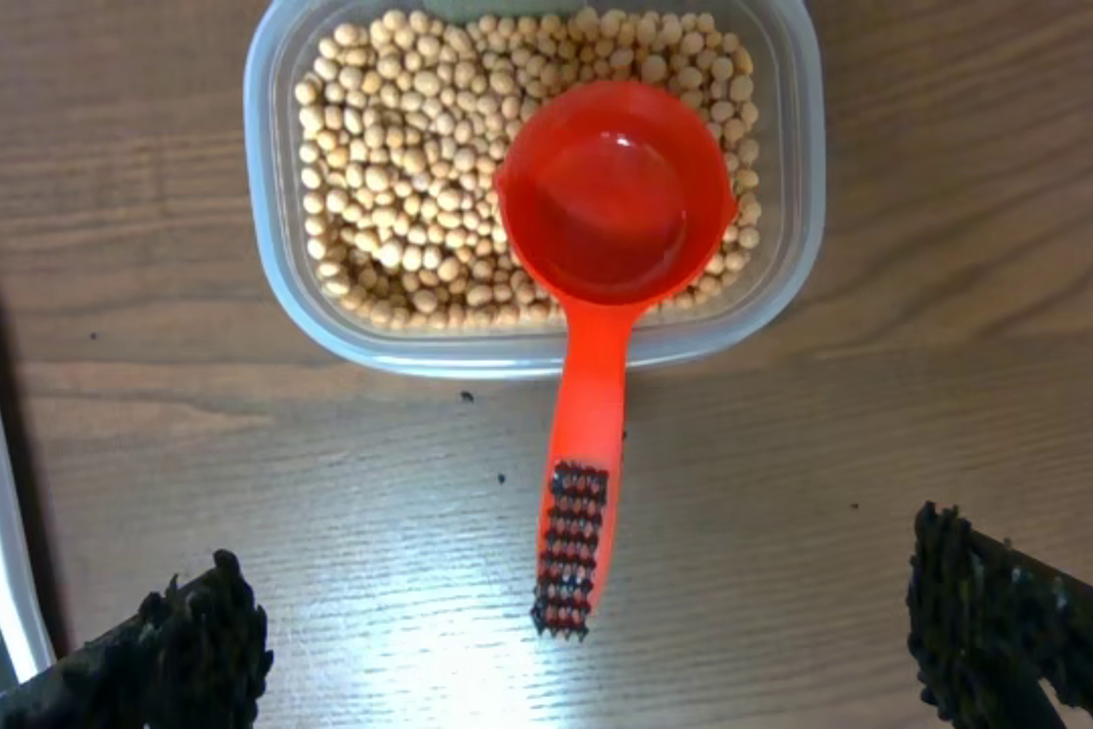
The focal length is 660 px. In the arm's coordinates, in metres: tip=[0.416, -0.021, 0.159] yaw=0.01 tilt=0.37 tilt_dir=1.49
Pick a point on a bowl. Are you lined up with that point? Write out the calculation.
Bowl: at (677, 335)
Where the gripper would land: (550, 466)
Error right in the picture ~ 0.038 m
Error up in the picture ~ 0.037 m
Picture right, in the arm's axes = (cos(yaw), sin(yaw)) = (cos(0.01), sin(0.01)) = (1.000, 0.010)
Picture up, in the arm's axes = (-sin(yaw), cos(yaw)) = (-0.010, 1.000)
Move = error right * picture right + error up * picture up = 0.038 * (1.000, 0.010) + 0.037 * (-0.010, 1.000) = (0.038, 0.037) m
Target = tip + move = (0.416, -0.021) + (0.038, 0.037) = (0.454, 0.016) m
Distance to move = sqrt(0.038**2 + 0.037**2) = 0.053 m
Lined up (within 0.02 m)? 0.053 >= 0.02, so no
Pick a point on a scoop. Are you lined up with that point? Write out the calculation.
Scoop: at (618, 209)
Where the gripper would land: (550, 466)
Error right in the picture ~ 0.021 m
Error up in the picture ~ 0.074 m
Picture right, in the arm's axes = (cos(yaw), sin(yaw)) = (cos(0.01), sin(0.01)) = (1.000, 0.010)
Picture up, in the arm's axes = (-sin(yaw), cos(yaw)) = (-0.010, 1.000)
Move = error right * picture right + error up * picture up = 0.021 * (1.000, 0.010) + 0.074 * (-0.010, 1.000) = (0.020, 0.074) m
Target = tip + move = (0.416, -0.021) + (0.020, 0.074) = (0.436, 0.053) m
Distance to move = sqrt(0.020**2 + 0.074**2) = 0.077 m
Lined up (within 0.02 m)? 0.077 >= 0.02, so no
